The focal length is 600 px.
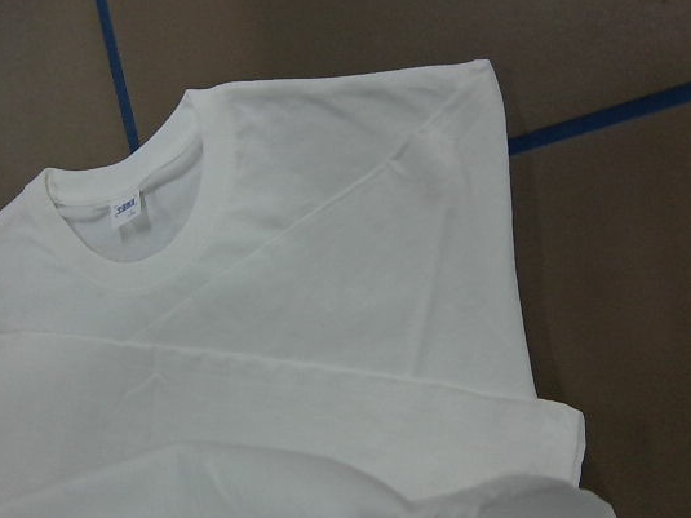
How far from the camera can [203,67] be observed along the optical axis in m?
0.43

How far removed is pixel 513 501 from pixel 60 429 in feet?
1.33

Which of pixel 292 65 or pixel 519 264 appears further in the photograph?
pixel 292 65

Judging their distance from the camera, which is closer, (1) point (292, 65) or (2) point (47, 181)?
(1) point (292, 65)

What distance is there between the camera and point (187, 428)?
0.44 metres

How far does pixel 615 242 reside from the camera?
1.087 feet

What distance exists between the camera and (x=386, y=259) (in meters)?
0.38

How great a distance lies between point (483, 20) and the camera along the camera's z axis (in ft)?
1.16

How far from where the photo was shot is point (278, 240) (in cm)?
40.6

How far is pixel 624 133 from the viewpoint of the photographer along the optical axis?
0.33 m

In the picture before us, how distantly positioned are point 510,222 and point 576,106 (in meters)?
0.07

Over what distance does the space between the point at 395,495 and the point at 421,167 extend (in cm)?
22.8

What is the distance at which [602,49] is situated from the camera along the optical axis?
12.98 inches

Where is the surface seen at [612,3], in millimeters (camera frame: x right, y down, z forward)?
(149, -143, 327)

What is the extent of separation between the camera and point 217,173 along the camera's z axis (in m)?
0.42

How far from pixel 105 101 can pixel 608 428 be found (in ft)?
1.36

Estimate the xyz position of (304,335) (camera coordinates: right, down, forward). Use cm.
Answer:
(-2.8, 5.1, 40.2)

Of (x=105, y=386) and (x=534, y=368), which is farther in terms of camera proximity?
(x=105, y=386)

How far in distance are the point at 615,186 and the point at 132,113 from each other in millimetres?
341

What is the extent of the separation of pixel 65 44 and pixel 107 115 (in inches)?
2.86

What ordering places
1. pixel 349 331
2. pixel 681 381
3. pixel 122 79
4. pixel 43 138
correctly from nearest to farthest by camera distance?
pixel 681 381, pixel 349 331, pixel 122 79, pixel 43 138

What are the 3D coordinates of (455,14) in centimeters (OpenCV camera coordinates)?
(6.7, -14.9, 35.9)

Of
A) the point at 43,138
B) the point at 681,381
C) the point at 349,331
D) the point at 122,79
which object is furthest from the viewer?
the point at 43,138
